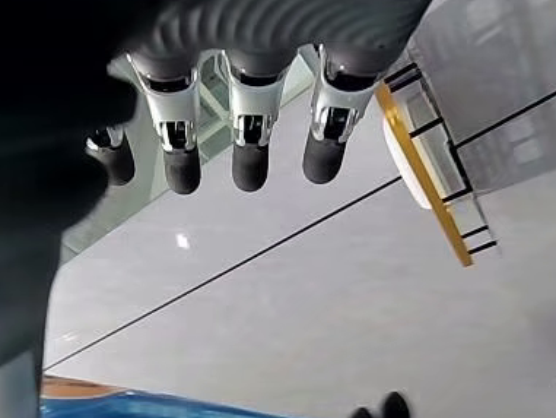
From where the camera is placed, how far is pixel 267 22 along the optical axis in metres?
0.096

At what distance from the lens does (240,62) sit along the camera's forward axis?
0.129 meters

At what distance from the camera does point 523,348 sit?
100.9 centimetres

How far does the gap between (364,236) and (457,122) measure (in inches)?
8.67

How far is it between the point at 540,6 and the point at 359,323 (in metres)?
0.598

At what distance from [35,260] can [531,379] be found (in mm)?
1252

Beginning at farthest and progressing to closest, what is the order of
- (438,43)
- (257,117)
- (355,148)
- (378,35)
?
(355,148), (438,43), (257,117), (378,35)

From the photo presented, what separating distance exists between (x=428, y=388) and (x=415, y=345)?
202 mm

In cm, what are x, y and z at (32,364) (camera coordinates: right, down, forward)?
(-4.0, 2.5, 6.7)

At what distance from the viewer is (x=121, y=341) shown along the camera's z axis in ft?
3.419

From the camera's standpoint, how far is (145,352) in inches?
42.57

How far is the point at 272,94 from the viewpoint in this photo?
0.162m

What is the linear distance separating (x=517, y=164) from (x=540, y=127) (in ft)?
0.185

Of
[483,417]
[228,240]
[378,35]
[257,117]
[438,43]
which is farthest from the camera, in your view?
[483,417]

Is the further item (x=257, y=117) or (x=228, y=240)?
(x=228, y=240)

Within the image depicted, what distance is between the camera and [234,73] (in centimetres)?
15.1

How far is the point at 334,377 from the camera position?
111.2 cm

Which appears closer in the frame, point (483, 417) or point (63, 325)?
point (63, 325)

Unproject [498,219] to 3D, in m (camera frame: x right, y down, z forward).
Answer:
(0.334, 0.021, 0.777)

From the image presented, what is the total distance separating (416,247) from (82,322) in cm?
69.1

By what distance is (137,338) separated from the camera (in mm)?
1038

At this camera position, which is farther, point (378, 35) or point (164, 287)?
point (164, 287)

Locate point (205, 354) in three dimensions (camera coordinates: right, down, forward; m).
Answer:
(-0.177, 0.351, 1.072)
